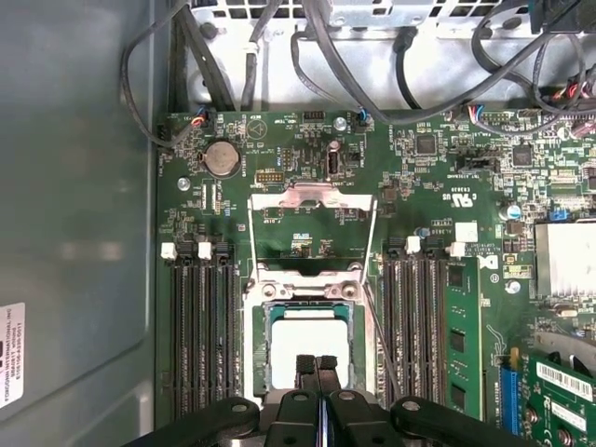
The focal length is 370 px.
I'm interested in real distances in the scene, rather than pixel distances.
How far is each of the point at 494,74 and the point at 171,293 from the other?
0.224 m

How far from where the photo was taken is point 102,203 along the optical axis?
166 mm

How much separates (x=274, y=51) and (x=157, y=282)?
164mm

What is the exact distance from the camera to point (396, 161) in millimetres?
222

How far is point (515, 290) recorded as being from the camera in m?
0.215

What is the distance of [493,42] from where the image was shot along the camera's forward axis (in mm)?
241

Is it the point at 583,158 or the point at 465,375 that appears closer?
the point at 465,375

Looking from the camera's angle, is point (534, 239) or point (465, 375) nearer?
point (465, 375)

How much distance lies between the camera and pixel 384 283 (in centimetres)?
21.6

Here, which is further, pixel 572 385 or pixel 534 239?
pixel 534 239

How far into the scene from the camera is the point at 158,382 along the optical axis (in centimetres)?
21.4

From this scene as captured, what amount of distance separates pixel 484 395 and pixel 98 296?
8.44 inches

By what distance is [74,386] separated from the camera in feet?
0.469

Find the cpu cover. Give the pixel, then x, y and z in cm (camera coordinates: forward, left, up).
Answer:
(312, 197), at (21.6, -1.0, 1.7)

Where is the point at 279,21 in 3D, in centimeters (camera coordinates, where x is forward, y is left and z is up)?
(23.4, 1.0, 13.1)

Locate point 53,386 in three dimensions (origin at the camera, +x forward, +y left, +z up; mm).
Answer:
(131, 87, -57)

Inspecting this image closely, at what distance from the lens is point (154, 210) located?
22.0 cm

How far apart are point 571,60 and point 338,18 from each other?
18.2cm
